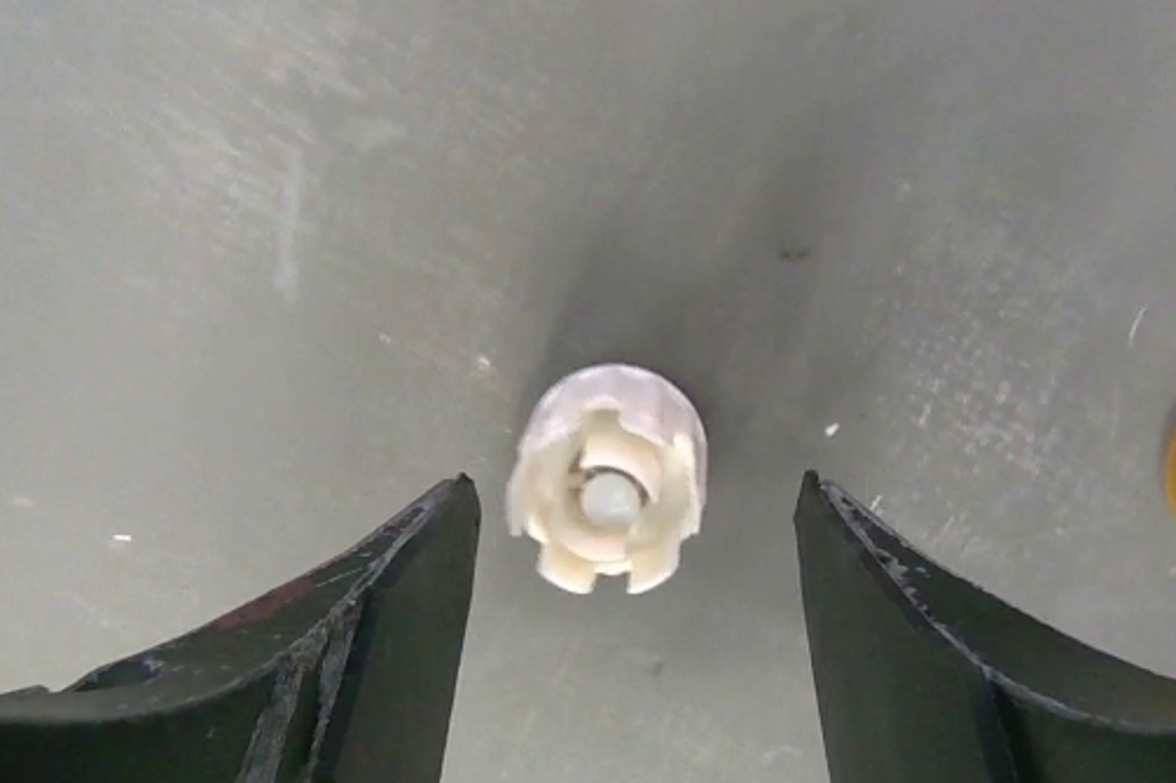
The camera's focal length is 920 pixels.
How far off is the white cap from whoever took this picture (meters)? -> 0.143 m
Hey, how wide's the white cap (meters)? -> 0.032 m
